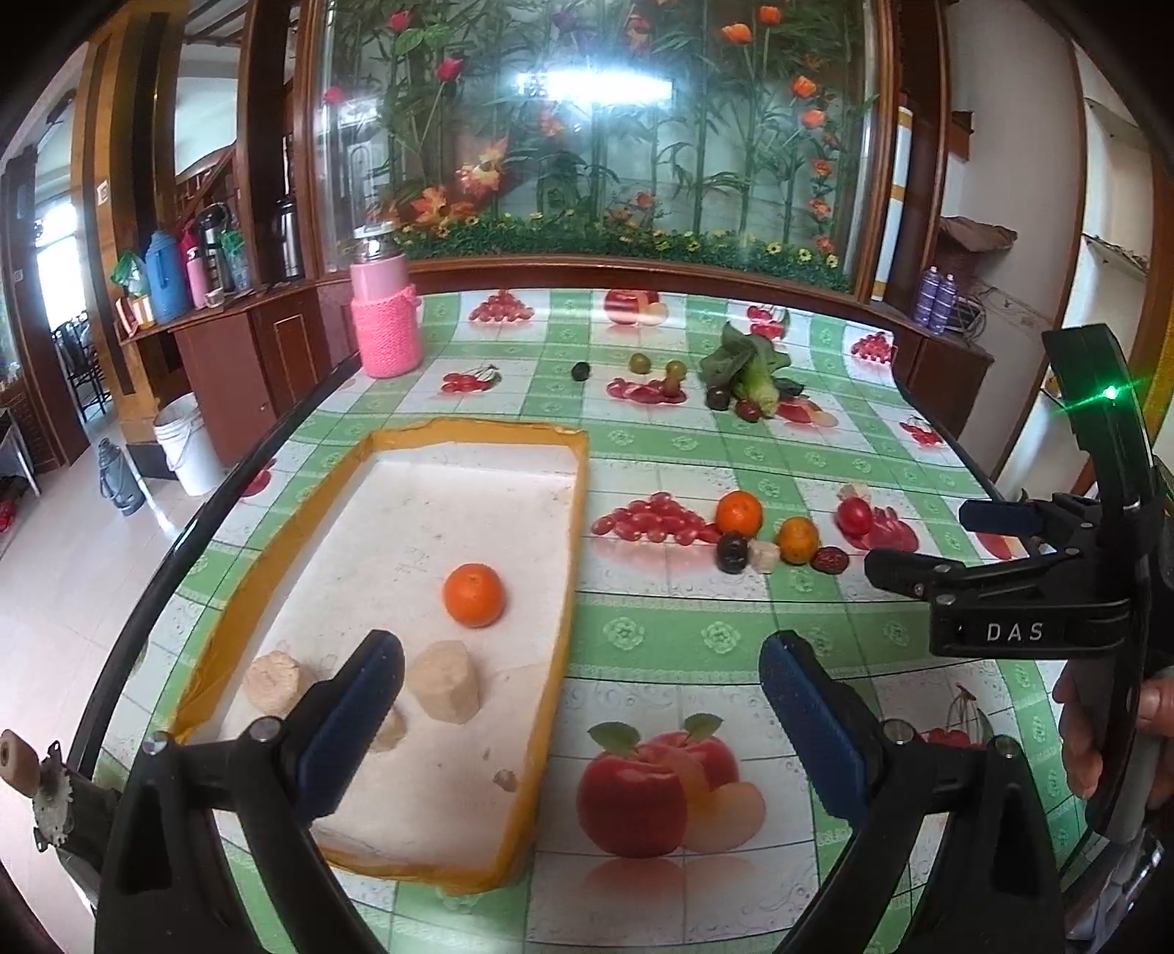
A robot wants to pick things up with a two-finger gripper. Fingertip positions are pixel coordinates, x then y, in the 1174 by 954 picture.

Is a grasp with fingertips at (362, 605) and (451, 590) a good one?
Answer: No

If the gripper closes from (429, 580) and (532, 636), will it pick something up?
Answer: Yes

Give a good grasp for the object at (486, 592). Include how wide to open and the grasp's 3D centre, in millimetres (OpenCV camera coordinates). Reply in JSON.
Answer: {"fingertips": [[429, 617], [523, 597]], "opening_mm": 55, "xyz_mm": [-58, 58, 245]}

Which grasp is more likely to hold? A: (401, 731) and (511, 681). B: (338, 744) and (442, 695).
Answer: A

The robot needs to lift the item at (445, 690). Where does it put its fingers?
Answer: [[401, 712], [498, 672]]

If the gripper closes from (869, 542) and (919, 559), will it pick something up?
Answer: No

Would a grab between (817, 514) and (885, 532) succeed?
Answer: Yes

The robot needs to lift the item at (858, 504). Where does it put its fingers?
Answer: [[825, 513], [878, 534]]

